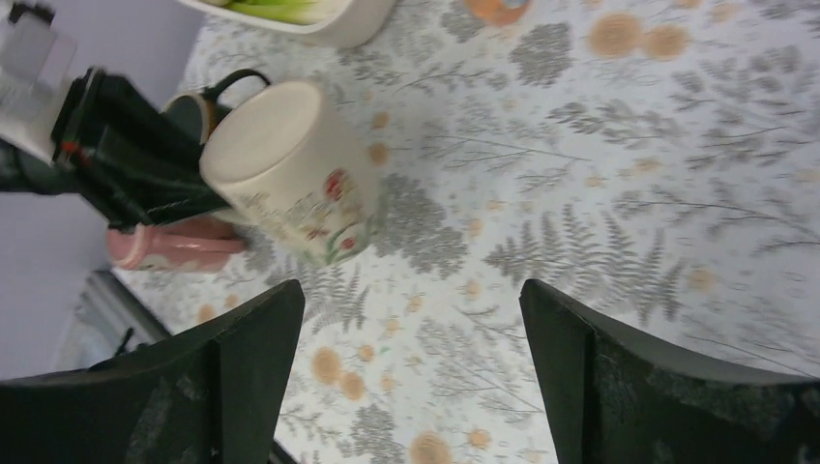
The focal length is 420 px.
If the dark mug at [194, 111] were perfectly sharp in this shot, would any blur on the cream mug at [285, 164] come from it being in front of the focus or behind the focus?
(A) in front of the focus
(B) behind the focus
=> A
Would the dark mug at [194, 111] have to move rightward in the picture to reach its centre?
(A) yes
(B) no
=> A
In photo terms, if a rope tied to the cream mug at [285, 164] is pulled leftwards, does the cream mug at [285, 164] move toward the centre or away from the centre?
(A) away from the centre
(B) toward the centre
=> A
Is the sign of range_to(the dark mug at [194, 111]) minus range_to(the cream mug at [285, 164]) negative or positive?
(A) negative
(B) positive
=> B
